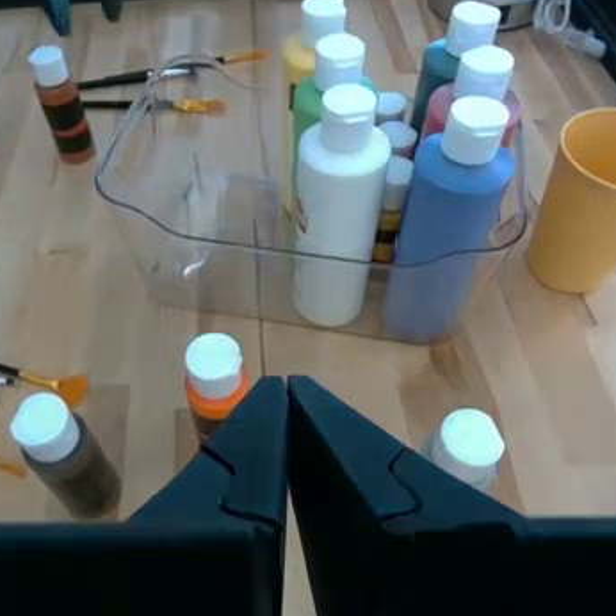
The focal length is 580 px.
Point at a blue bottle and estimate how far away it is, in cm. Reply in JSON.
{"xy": [463, 161], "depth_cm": 27.5}
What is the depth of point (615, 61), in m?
0.556
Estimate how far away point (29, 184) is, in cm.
51.3
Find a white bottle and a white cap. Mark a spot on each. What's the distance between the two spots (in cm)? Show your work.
White bottle: at (344, 145), depth ~ 28.4 cm
White cap: at (43, 426), depth ~ 26.1 cm
Gap in the image plane ~ 19.5 cm
Depth gap = 28.4 - 26.1 = 2.3 cm
Distance = sqrt(gap in the image plane**2 + depth gap**2) = sqrt(19.5**2 + 2.3**2) = 19.6 cm
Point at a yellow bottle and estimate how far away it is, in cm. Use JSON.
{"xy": [317, 20], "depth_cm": 33.8}
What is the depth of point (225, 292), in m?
0.392
